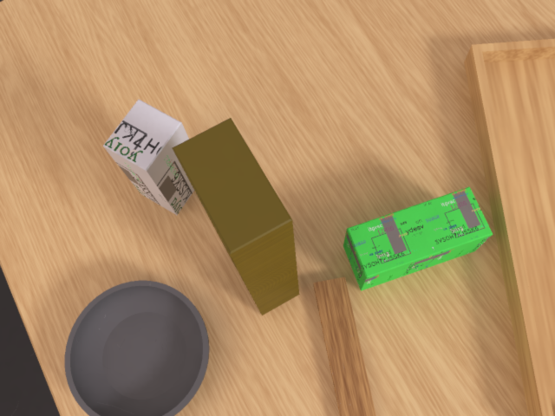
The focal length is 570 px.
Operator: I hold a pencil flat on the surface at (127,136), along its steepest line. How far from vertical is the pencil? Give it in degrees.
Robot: 90 deg
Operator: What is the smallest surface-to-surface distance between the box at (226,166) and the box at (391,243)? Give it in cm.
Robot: 4 cm
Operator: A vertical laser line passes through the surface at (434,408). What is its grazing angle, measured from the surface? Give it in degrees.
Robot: 90 deg
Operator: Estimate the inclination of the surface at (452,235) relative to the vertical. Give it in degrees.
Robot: 90 deg
